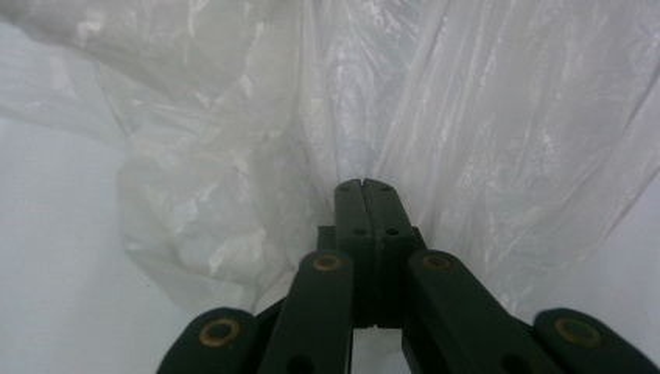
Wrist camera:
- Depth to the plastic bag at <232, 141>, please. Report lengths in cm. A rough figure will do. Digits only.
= 13
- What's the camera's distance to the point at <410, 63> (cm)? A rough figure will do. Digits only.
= 14
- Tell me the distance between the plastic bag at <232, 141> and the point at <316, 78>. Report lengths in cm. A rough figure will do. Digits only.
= 4
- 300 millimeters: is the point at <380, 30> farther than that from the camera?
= No
